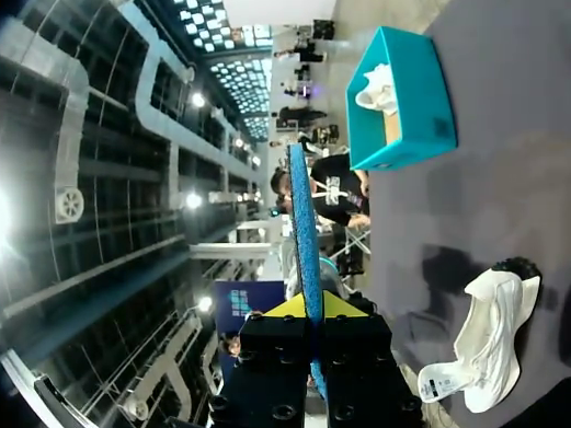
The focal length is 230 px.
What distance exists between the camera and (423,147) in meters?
0.388

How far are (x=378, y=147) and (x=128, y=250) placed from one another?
5.808 meters

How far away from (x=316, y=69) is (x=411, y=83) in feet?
23.020

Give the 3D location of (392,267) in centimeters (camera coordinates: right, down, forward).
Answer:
(37.2, 19.3, 73.3)

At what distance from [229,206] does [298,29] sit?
19.226 feet

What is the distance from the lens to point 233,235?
289.39 inches

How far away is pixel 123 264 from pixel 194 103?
5129 millimetres

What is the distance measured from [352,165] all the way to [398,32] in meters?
0.450

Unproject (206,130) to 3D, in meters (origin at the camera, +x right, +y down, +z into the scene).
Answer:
(-2.730, -2.756, 7.132)

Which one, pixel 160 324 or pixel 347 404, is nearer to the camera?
pixel 347 404

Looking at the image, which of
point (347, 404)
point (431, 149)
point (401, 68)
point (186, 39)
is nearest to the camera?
point (347, 404)

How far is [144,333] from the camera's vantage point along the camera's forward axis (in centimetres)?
445.6

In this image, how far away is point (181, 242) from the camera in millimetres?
6559

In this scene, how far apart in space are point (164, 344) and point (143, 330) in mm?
850

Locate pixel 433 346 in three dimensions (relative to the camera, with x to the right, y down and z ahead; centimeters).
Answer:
(36.8, 35.3, 43.4)

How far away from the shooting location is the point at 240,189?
761.2 centimetres

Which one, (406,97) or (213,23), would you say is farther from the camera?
(213,23)

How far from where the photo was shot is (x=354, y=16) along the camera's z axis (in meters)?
2.717

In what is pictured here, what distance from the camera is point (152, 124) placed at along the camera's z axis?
4.687 m

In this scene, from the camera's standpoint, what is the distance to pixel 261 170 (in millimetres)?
7516

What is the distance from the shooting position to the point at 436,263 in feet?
1.527

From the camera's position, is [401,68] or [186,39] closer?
[401,68]

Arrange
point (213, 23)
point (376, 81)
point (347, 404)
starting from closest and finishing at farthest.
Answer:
point (347, 404)
point (376, 81)
point (213, 23)
